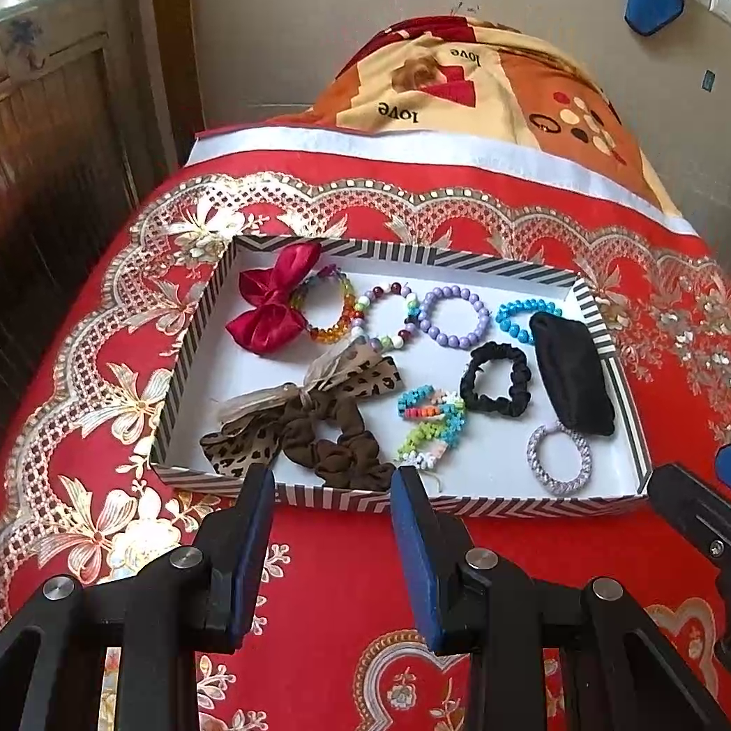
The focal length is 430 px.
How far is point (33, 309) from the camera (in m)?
0.440
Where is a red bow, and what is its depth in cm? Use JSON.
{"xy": [264, 328], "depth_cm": 32.2}
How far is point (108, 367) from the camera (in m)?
0.318
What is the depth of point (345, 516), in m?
0.254
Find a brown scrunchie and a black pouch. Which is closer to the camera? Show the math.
Brown scrunchie: at (349, 463), depth ≈ 25.2 cm
Black pouch: at (570, 363), depth ≈ 28.6 cm
Comparison: 25.2 < 28.6
Closer to the camera: brown scrunchie
